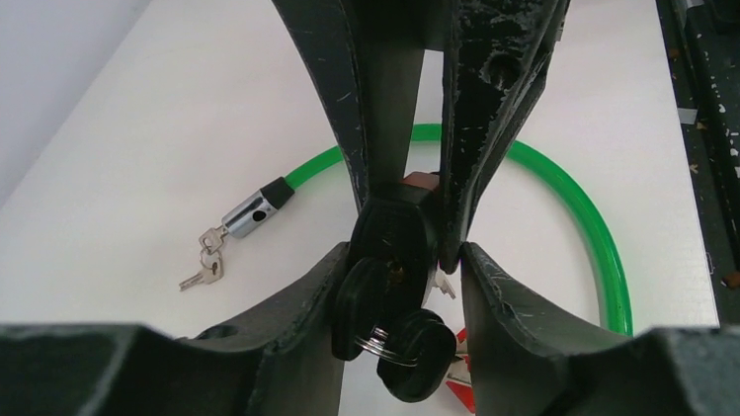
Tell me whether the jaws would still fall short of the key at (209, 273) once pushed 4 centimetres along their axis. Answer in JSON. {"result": true}
